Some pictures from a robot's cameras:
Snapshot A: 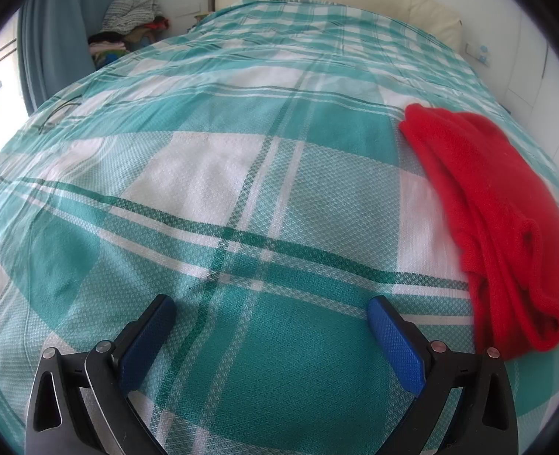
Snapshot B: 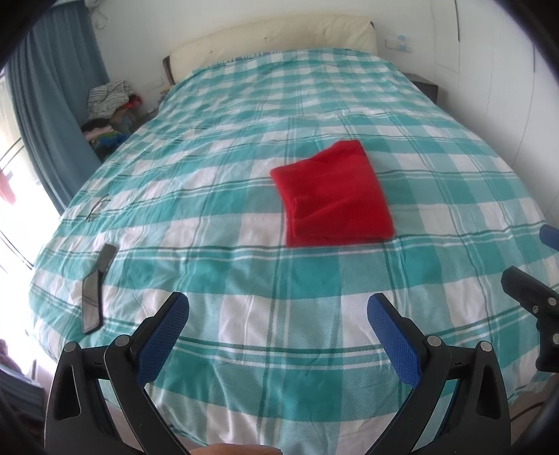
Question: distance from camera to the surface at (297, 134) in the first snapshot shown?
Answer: 15.2 centimetres

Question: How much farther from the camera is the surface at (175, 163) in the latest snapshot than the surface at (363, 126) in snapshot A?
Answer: 44.5 centimetres

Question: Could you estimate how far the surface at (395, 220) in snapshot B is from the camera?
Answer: 34.9 centimetres

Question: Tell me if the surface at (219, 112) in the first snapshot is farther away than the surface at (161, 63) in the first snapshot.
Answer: nope

